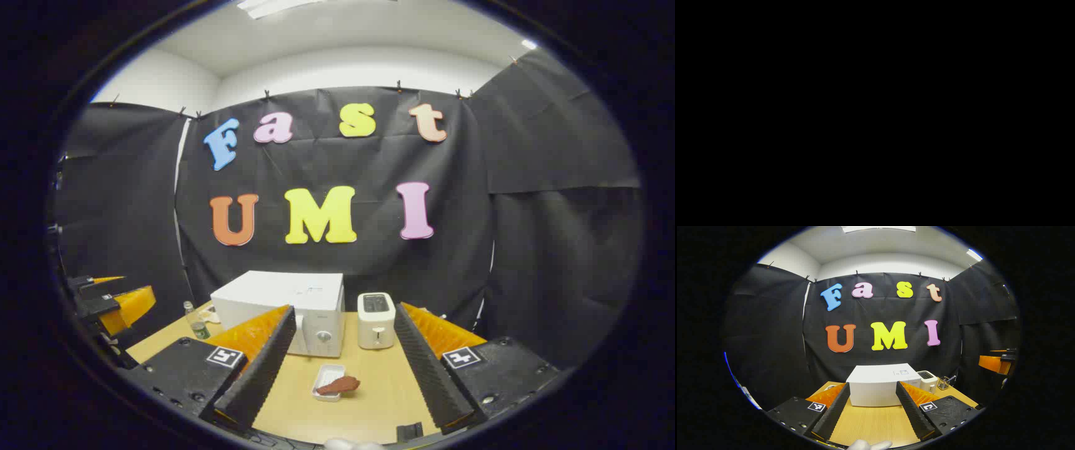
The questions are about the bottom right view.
Estimate depth: the white toaster near (928, 381).
A. 0.506 metres
B. 1.111 metres
C. 0.230 metres
A

Depth estimate for the surface at (920, 293), please.
A. 3.723 metres
B. 7.567 metres
C. 0.901 metres
D. 1.832 metres
C

How far back from the lens is the white microwave oven near (879, 384)?
A. 0.777 metres
B. 0.440 metres
B

Determine whether the surface at (908, 324) or the surface at (856, 399) is closer to the camera.
A. the surface at (908, 324)
B. the surface at (856, 399)
B

what is distance of the surface at (946, 348) to the camera
A. 0.860 metres
B. 0.262 metres
C. 1.558 metres
D. 0.475 metres
A

